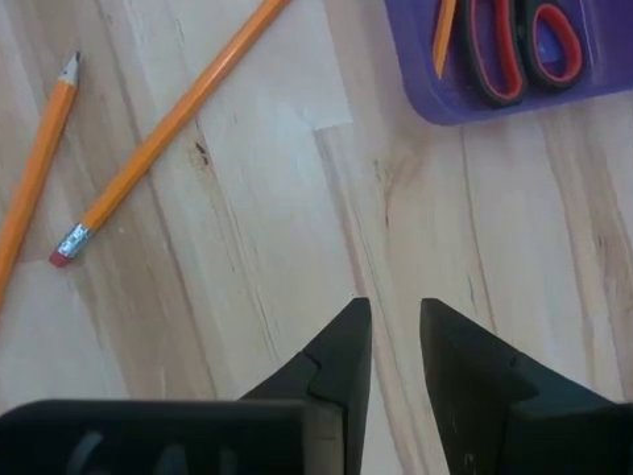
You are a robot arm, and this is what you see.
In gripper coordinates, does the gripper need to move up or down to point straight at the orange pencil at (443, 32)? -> Up
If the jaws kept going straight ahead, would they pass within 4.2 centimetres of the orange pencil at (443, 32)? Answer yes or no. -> No
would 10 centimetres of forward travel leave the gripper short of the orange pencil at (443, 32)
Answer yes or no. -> Yes
